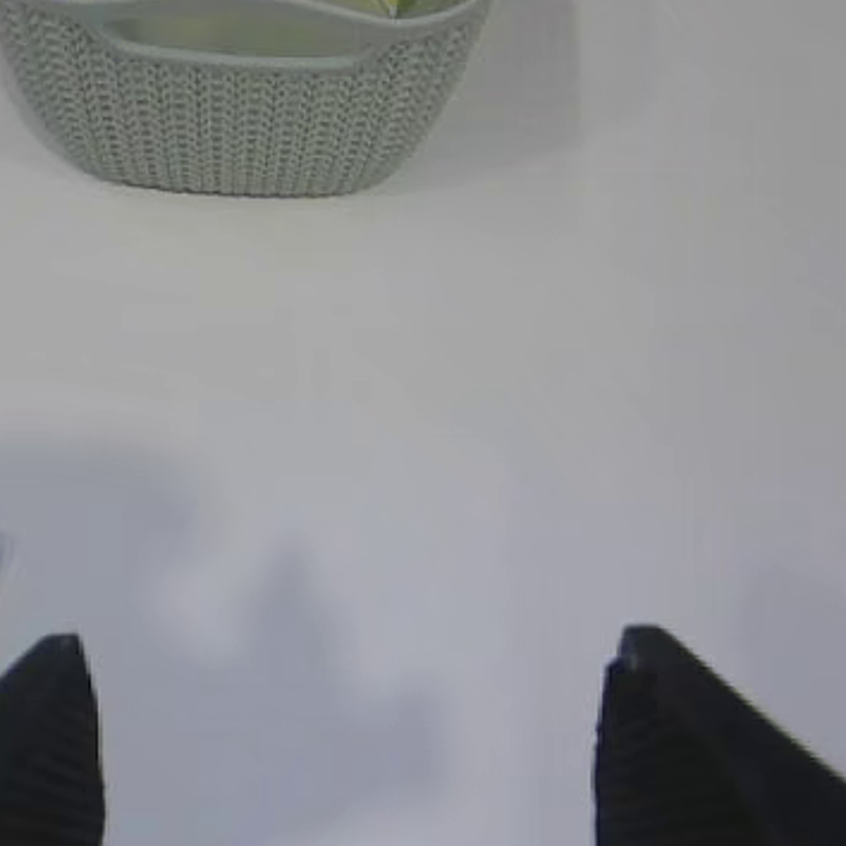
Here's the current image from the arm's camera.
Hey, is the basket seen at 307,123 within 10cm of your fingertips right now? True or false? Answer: false
